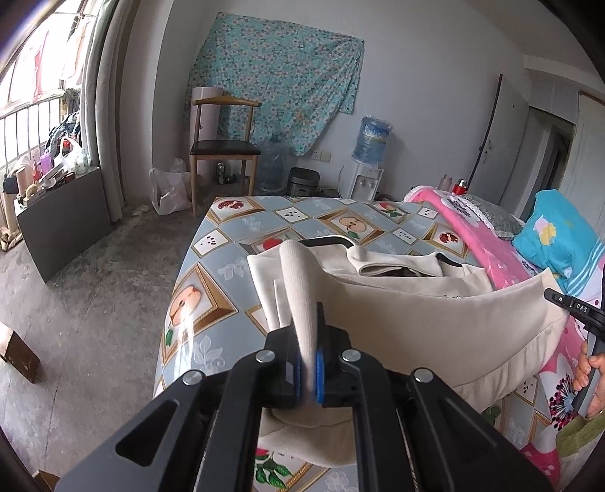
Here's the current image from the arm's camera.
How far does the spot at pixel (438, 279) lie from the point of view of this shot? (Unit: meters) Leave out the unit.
0.372

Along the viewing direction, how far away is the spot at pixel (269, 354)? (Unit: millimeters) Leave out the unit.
78

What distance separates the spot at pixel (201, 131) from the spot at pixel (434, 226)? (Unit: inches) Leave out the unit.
62.7

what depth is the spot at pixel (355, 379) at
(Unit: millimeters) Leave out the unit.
70

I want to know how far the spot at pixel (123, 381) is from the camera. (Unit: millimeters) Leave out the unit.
501

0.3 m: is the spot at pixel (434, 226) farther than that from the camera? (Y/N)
Y

